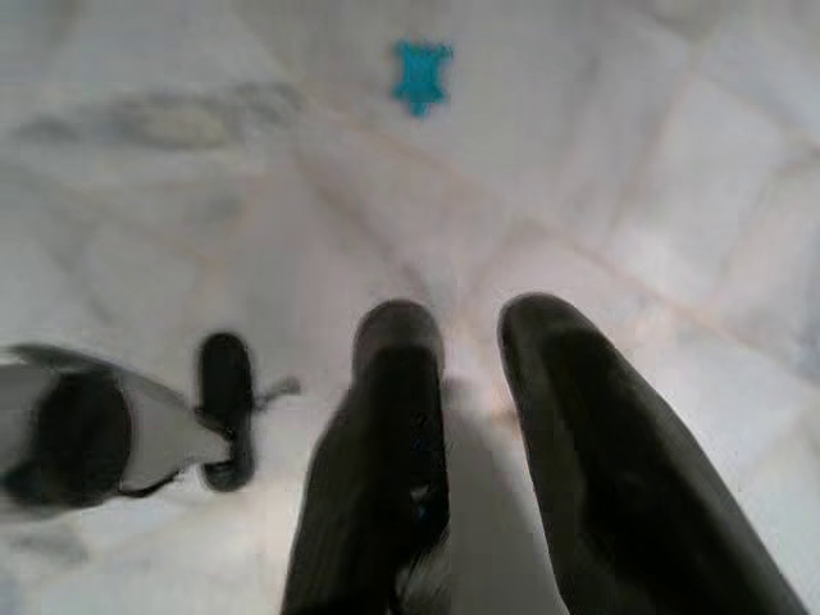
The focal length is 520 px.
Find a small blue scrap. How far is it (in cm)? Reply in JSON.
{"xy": [419, 90], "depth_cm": 62.7}
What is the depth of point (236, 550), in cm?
65.0
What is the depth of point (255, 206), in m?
0.65
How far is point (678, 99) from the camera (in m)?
0.63
